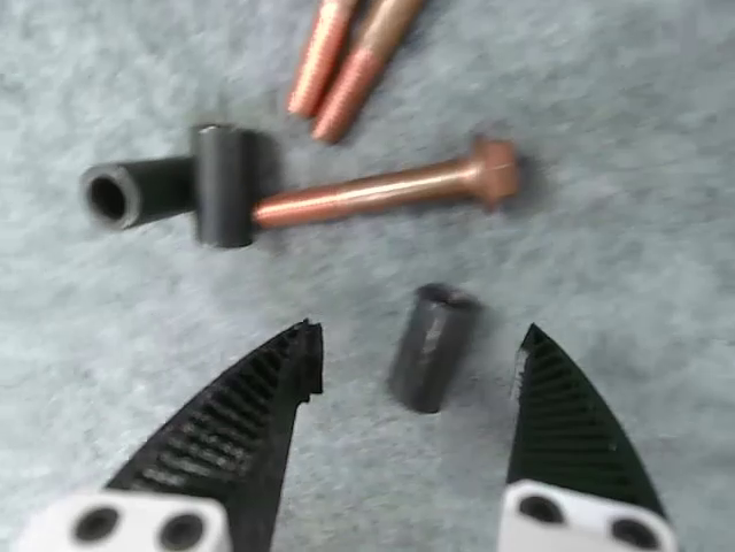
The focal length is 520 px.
Pixel [695, 377] — depth in inches? Number only.
5.3

How far away from the viewer does the loose black sleeve at pixel [431, 346] sit in inches? Number only.
5.5

In this picture, how far from the camera is pixel [660, 383] in inches? Number only.
5.4

Compute the depth of pixel [292, 322] in camera coordinates. Use inches. Number only.
6.3

